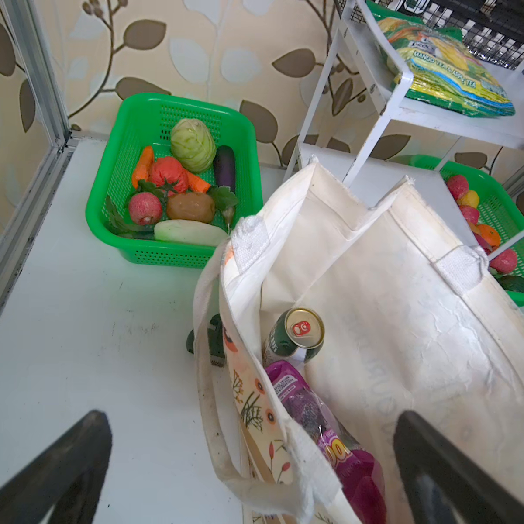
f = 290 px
In the wrist camera view, aligning the jaws with the purple snack packet takes a move of 9.1 centimeters right and 17.3 centimeters down.
With respect to the fingers, the can is located on the right.
The forward offset of the can from the gripper's fingertips along the tool axis is 22.9 centimeters.
Looking down the gripper's axis, the fingertips are behind the purple snack packet by 8.8 centimeters.
